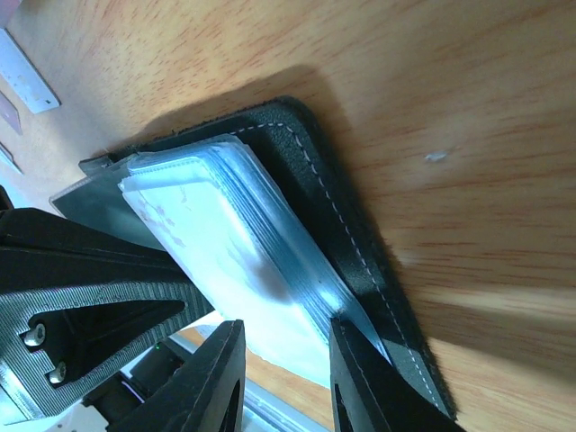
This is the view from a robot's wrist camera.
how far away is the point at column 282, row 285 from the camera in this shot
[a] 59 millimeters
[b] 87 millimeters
[b] 87 millimeters

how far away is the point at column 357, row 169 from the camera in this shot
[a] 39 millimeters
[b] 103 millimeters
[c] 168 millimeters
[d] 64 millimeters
[d] 64 millimeters

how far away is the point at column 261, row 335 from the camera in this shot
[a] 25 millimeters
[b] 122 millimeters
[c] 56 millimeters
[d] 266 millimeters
[b] 122 millimeters

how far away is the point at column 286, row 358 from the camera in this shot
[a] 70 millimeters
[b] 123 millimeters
[b] 123 millimeters

